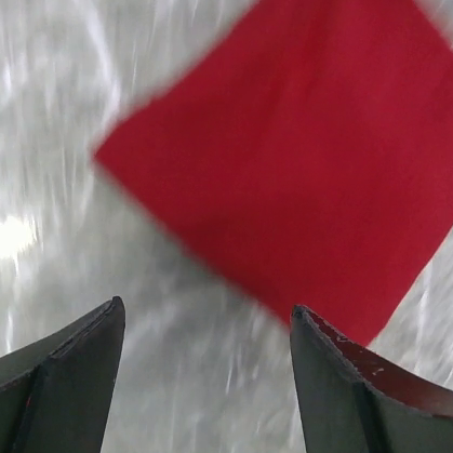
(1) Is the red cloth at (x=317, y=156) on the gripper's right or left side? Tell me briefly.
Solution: Right, as far as I can tell.
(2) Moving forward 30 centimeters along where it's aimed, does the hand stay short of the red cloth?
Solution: No
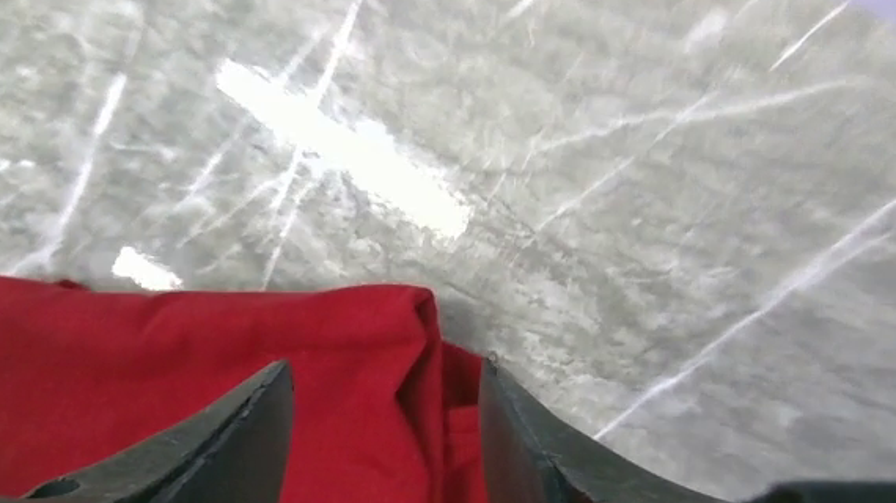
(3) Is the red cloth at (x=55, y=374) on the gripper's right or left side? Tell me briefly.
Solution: Left, as far as I can tell.
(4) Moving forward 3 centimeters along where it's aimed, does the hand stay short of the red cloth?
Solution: Yes
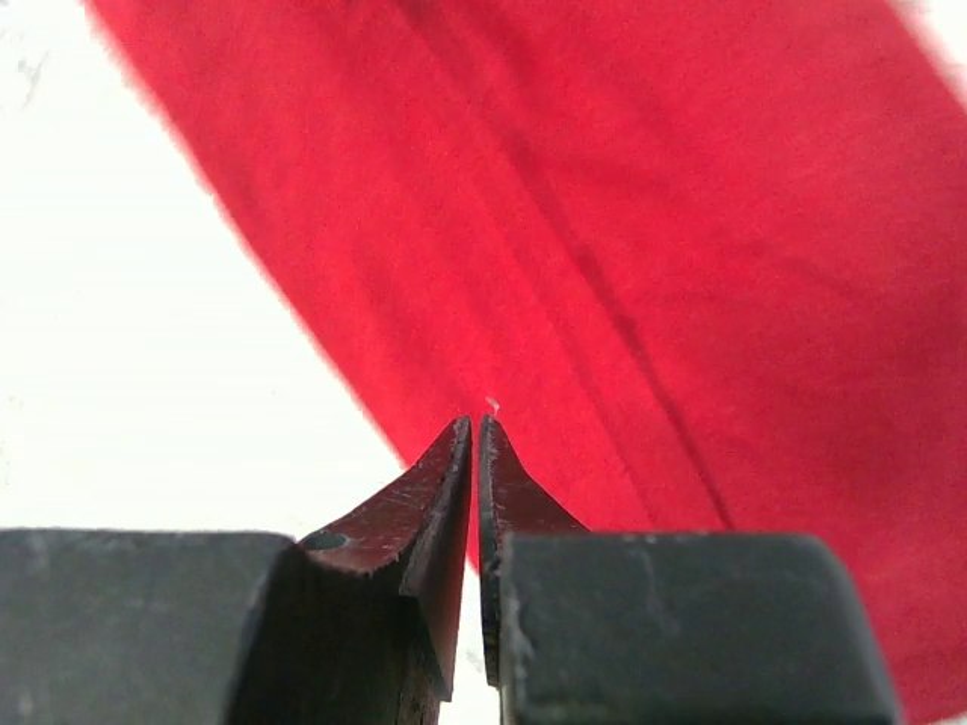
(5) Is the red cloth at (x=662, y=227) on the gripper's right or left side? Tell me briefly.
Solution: Right, as far as I can tell.
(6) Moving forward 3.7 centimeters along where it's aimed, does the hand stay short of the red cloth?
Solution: Yes
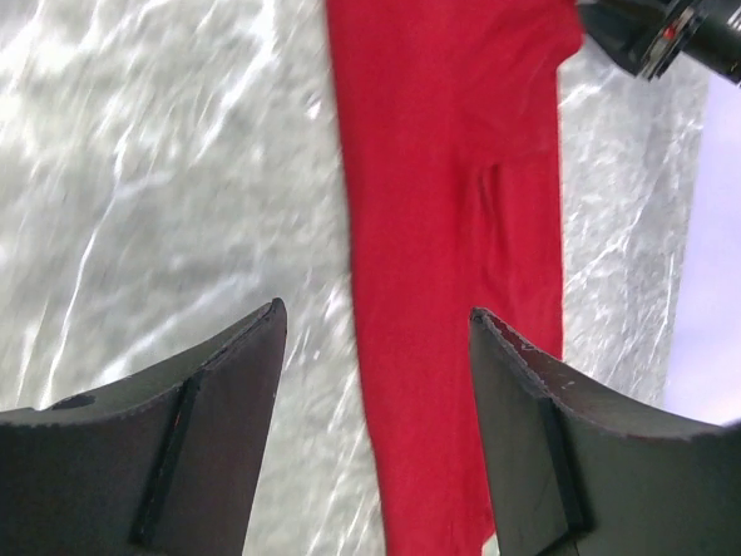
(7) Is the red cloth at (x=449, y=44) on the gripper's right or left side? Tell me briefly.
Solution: Right, as far as I can tell.
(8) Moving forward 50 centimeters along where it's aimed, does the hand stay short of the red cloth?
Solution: No
